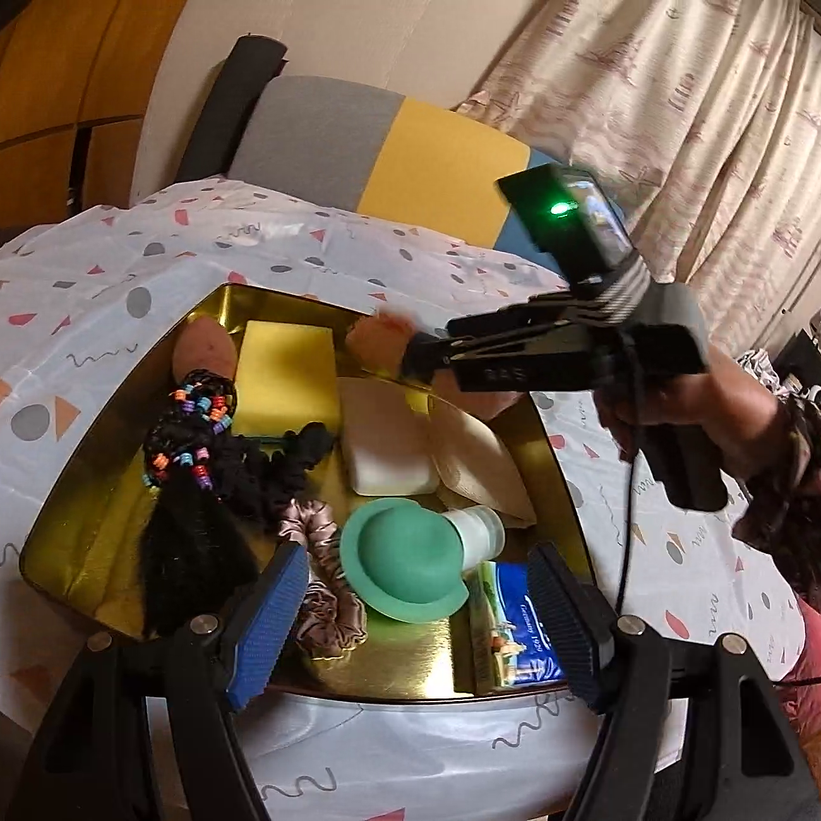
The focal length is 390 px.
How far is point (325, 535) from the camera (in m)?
0.192
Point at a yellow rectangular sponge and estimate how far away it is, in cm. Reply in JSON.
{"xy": [287, 383], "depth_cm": 23.7}
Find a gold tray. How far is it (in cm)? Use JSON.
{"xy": [420, 668], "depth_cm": 17.2}
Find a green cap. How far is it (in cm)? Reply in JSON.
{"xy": [399, 551], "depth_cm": 18.2}
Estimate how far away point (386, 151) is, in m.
0.775
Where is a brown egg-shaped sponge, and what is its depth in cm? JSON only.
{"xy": [206, 346], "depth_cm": 21.6}
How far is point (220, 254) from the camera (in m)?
0.388
